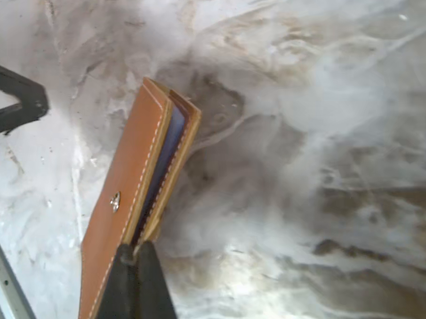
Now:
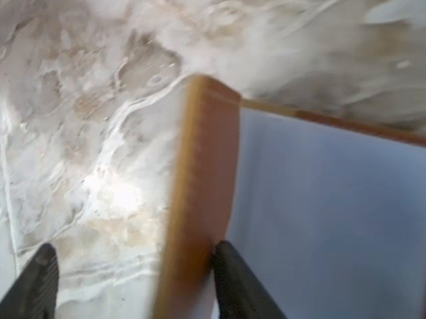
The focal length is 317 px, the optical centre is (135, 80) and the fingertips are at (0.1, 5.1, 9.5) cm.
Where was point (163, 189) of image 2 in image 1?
[230, 230]
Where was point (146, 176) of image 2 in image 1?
[212, 216]
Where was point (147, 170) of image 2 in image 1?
[212, 210]
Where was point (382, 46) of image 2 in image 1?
out of view
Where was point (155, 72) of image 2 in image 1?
[218, 111]
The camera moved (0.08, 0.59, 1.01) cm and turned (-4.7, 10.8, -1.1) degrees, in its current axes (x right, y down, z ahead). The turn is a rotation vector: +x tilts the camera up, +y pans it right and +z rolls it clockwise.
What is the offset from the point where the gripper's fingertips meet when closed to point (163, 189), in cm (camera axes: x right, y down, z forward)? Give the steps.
Same point in image 1: (230, 230)
Lens distortion: small
With the camera's turn undone = (230, 230) rotated by (4.7, -10.8, 1.1) degrees = (163, 196)
Parallax in y = 196 - 189 = 7 px, too small to triangulate
Depth ≈ 15.1 cm
Right of the camera ≈ 1.3 cm
Down from the camera ≈ 4.9 cm
From the fingertips = (right, down, depth) - fingertips = (1.3, 4.9, 15.1) - (0.1, 5.1, 9.5) = (1.2, -0.2, 5.6) cm
Would closing now pinch that exact spot? no
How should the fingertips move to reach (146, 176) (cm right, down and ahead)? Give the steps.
Same point in image 1: (212, 216)
Lens distortion: small
With the camera's turn undone = (212, 216) rotated by (4.7, -10.8, 1.1) degrees = (147, 184)
Parallax in y = 184 - 176 = 8 px, too small to triangulate
Depth ≈ 15.6 cm
Right of the camera ≈ 0.5 cm
Down from the camera ≈ 4.4 cm
From the fingertips = (right, down, depth) - fingertips = (0.5, 4.4, 15.6) - (0.1, 5.1, 9.5) = (0.4, -0.7, 6.1) cm
Would closing now pinch that exact spot? no
